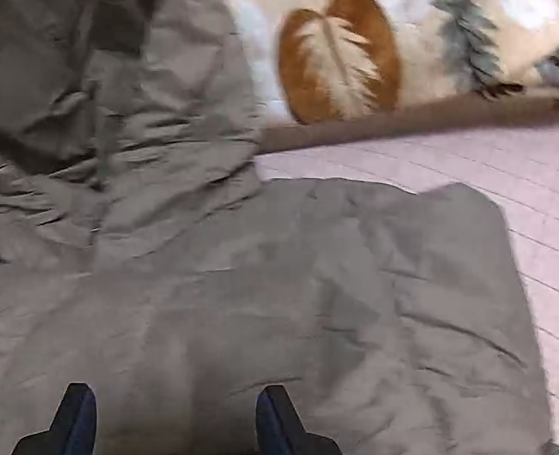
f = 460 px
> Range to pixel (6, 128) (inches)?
12.6 inches.
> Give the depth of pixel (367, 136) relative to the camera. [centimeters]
42.9 centimeters.
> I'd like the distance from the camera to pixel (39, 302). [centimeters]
21.8 centimeters.
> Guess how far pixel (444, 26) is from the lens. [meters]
0.344 meters.
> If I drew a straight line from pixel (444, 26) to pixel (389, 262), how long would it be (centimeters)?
23.6 centimeters.
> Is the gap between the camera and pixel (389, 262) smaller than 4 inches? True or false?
False.
